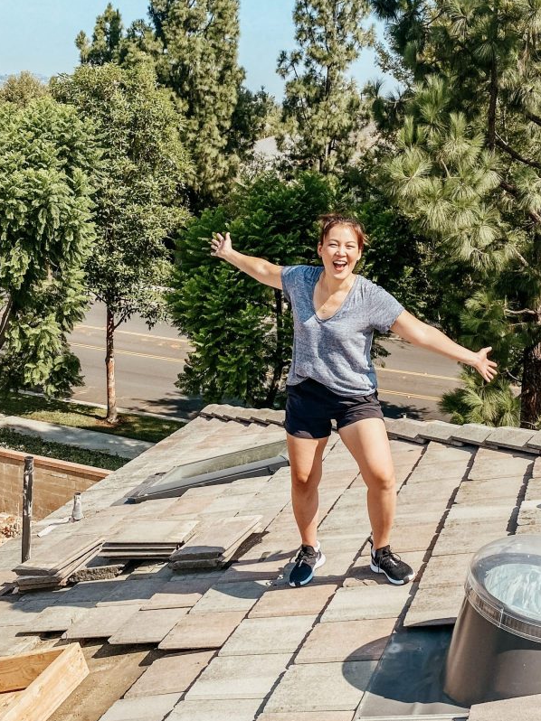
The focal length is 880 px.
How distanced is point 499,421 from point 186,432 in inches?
216

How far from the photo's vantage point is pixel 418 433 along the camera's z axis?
22.5 ft

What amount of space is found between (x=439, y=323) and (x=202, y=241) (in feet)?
18.8

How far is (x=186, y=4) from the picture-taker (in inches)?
1379

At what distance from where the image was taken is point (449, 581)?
426 centimetres

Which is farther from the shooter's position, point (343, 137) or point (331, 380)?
point (343, 137)

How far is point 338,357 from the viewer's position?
14.1 feet

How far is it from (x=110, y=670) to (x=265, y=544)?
1.21 metres

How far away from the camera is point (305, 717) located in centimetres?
346

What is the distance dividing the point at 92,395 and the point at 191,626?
22.5 metres

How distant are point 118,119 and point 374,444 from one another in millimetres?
19872

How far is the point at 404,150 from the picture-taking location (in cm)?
1253

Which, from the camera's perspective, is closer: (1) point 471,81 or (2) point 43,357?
(1) point 471,81

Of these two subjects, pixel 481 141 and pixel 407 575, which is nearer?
pixel 407 575

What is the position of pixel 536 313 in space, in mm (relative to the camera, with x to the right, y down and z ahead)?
(4171, -741, 13460)

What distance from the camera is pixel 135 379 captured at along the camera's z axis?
90.8 ft

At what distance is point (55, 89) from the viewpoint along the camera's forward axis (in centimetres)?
2474

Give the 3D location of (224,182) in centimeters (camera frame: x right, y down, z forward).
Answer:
(-188, -737, 3584)

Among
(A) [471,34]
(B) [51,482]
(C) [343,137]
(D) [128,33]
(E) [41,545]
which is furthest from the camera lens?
(D) [128,33]

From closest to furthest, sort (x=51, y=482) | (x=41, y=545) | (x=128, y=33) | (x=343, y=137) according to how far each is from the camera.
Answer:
(x=41, y=545), (x=51, y=482), (x=343, y=137), (x=128, y=33)

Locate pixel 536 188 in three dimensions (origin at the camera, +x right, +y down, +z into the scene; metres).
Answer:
(3.99, -2.58, 12.76)

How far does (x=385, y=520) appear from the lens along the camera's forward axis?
4443mm

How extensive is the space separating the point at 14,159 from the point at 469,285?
10738 millimetres
